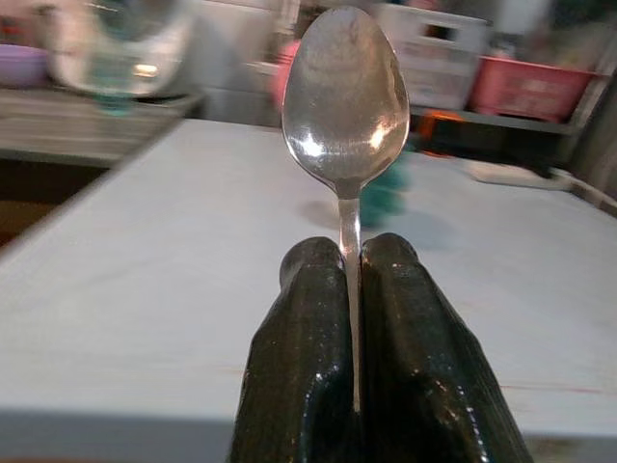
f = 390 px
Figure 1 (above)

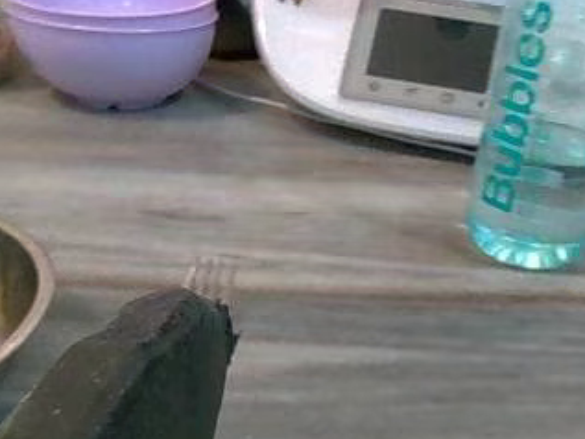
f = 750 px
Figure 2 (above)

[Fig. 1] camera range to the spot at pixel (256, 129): 32.7 in.
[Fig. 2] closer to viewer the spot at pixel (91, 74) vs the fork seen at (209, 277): The fork seen at (209, 277).
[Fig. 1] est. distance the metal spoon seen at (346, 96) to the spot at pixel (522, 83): 36.8 in.
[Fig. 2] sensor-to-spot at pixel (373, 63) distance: 20.2 in.
